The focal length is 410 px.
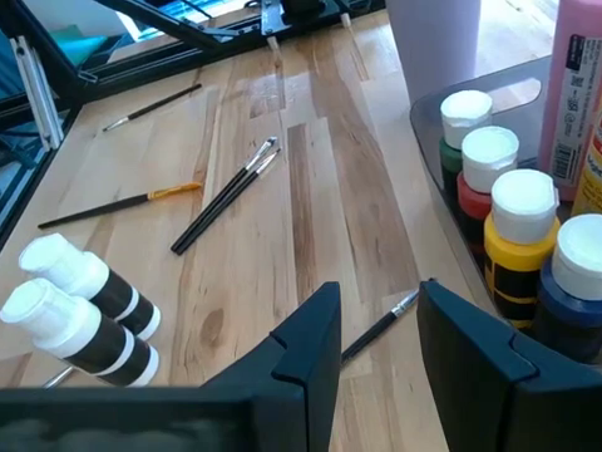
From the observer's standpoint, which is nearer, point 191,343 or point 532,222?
point 532,222

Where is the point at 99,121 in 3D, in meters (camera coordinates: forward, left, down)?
(0.591, 0.275, -0.144)

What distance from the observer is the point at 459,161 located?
220 mm

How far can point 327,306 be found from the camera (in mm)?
86

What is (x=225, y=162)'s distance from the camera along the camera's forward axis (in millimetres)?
432

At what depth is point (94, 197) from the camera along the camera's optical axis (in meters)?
0.466

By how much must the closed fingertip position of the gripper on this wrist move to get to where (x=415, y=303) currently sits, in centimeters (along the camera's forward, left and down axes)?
(15.2, -5.2, 3.2)

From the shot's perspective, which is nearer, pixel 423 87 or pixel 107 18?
pixel 423 87

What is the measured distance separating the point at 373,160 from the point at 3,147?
9.577ft

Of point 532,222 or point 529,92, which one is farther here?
point 529,92

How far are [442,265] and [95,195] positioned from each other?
380 millimetres

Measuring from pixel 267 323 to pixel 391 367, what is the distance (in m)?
0.093

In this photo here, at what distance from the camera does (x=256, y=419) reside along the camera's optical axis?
0.118ft

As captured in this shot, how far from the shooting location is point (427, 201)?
311 millimetres

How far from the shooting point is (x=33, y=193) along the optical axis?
1.676 feet

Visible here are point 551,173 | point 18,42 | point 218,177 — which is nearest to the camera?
point 551,173

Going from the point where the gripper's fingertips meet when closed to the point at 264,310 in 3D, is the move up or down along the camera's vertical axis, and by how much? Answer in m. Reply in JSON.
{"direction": "down", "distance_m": 0.042}

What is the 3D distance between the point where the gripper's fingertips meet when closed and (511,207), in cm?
8.8

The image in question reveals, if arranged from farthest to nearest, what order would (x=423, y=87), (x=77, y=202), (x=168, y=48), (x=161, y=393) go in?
1. (x=168, y=48)
2. (x=77, y=202)
3. (x=423, y=87)
4. (x=161, y=393)

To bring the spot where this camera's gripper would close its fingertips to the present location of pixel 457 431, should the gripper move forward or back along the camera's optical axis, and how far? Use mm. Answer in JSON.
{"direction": "back", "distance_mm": 32}

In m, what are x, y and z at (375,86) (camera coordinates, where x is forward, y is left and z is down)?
(0.438, -0.083, -0.153)

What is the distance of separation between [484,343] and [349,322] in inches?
8.09

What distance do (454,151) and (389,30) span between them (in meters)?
0.357

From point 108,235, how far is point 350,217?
0.792 feet

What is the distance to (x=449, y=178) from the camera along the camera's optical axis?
0.765ft

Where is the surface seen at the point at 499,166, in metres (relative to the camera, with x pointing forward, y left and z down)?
(0.181, -0.093, -0.028)

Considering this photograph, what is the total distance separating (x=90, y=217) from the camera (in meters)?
0.443
